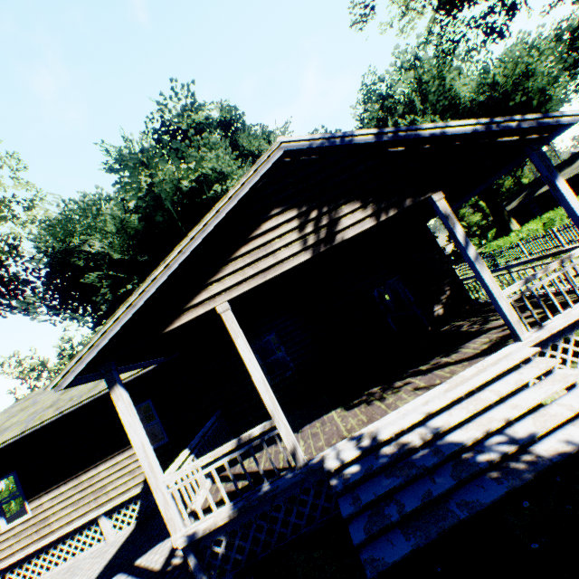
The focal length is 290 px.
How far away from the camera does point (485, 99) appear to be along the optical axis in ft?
95.4

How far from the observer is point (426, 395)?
219 inches

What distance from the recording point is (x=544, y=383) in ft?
16.3

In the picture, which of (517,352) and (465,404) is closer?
(465,404)

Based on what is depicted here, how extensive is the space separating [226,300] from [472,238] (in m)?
58.3

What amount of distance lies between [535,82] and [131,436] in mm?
37030

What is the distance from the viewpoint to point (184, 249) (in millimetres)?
5348

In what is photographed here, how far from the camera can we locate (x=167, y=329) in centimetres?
566

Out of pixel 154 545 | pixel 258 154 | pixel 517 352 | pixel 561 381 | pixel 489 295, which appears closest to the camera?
pixel 561 381

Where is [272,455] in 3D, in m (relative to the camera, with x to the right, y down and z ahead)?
(-0.39, 3.92, 6.83)

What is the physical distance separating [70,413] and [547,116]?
15.6m

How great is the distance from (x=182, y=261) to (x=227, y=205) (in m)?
1.35

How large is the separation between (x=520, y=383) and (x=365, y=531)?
3.50m

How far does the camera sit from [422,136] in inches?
225

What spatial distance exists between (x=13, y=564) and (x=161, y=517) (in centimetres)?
527

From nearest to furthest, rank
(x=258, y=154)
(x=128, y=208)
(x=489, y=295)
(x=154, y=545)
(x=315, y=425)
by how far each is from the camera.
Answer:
1. (x=489, y=295)
2. (x=315, y=425)
3. (x=154, y=545)
4. (x=128, y=208)
5. (x=258, y=154)

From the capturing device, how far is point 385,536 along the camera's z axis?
13.6 feet

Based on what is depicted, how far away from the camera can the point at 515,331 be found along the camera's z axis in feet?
18.9

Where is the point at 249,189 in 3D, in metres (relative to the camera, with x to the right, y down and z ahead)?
(-0.77, -1.92, 5.55)

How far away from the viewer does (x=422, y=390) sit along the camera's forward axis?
239 inches

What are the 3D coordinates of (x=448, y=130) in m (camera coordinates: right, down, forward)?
(3.14, -3.14, 5.73)

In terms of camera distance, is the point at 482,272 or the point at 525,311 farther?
the point at 525,311
